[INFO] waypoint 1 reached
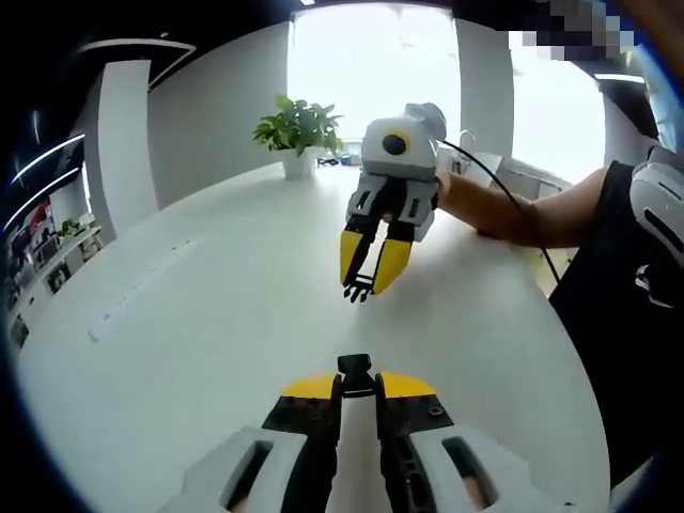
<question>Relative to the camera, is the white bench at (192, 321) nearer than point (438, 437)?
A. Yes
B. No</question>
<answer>B.</answer>
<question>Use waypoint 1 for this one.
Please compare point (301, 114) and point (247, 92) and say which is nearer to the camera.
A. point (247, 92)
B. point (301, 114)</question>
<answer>B.</answer>
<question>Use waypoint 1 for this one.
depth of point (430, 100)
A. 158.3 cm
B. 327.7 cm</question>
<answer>A.</answer>
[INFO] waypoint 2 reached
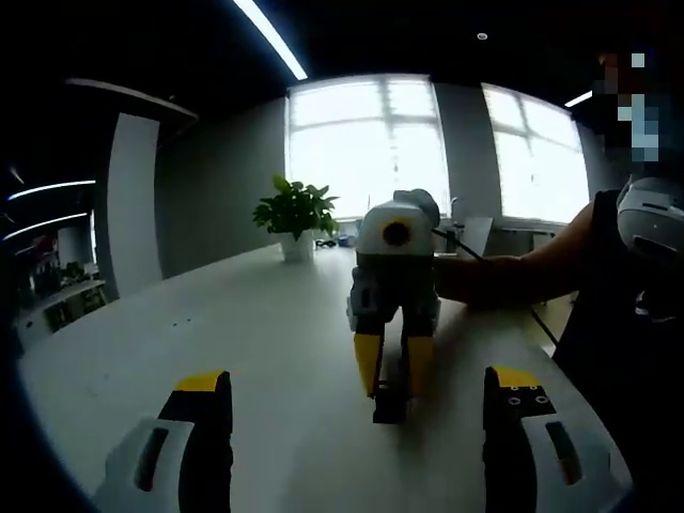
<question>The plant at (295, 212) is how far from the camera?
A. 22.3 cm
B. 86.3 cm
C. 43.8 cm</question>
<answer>B.</answer>
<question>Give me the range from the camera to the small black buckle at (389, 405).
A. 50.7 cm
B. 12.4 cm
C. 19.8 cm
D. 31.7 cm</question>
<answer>B.</answer>
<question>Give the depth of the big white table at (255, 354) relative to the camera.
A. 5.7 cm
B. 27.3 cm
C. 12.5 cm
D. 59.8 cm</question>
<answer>B.</answer>
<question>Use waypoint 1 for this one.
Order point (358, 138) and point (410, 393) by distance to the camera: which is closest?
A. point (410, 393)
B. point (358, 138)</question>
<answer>A.</answer>
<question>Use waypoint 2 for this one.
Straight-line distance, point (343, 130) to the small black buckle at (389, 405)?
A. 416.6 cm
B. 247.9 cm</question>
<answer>B.</answer>
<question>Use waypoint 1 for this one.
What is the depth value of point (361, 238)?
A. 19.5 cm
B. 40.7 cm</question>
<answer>A.</answer>
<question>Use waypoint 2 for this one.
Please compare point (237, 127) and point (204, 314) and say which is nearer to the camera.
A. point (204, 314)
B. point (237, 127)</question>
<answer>A.</answer>
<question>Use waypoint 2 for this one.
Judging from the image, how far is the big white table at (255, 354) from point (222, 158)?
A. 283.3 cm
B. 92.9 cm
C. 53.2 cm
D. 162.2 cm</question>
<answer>A.</answer>
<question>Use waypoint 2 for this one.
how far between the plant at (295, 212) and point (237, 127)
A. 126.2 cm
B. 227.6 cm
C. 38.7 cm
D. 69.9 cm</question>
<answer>B.</answer>
